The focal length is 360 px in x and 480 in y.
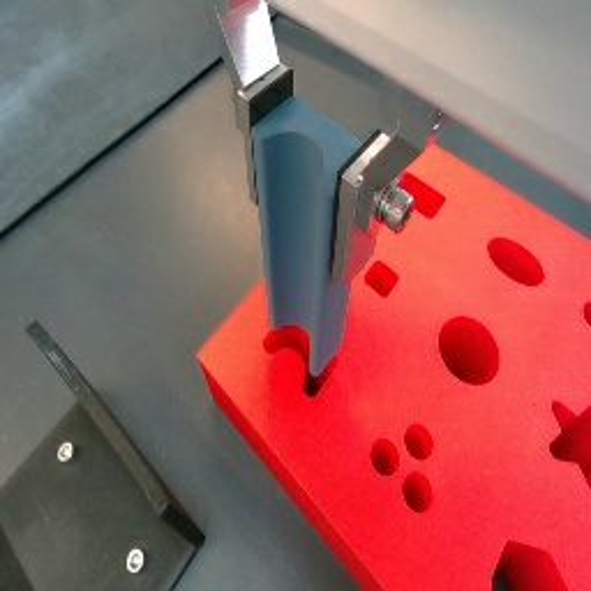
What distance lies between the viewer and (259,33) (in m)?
0.124

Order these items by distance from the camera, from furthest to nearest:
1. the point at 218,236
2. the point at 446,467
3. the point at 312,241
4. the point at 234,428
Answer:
1. the point at 218,236
2. the point at 234,428
3. the point at 446,467
4. the point at 312,241

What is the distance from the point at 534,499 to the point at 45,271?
0.377m

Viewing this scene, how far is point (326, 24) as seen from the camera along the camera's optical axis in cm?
8.8

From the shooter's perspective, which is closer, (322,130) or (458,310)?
(322,130)

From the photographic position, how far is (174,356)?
0.903 feet

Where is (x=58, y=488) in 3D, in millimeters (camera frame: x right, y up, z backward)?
(-147, -92, -227)

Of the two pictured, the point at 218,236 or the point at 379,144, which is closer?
the point at 379,144

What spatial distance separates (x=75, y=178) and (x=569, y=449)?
444mm

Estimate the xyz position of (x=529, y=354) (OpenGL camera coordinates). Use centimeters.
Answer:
(14.3, -2.6, -21.2)

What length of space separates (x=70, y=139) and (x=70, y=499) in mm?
269

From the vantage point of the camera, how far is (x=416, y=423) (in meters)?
0.197

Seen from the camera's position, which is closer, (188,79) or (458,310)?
(458,310)

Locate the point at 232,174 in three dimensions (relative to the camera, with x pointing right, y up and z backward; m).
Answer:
(-0.057, 0.091, -0.362)

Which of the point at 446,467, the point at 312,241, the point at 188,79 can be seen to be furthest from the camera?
the point at 188,79

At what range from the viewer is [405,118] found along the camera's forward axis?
94 mm

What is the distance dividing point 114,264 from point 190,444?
0.149m

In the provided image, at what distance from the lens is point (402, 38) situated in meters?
0.073

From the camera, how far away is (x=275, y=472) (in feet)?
0.723

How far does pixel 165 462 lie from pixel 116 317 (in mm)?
105

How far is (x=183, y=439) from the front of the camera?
0.810 ft

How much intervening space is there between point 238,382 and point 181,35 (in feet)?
1.164

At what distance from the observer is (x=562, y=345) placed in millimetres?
214
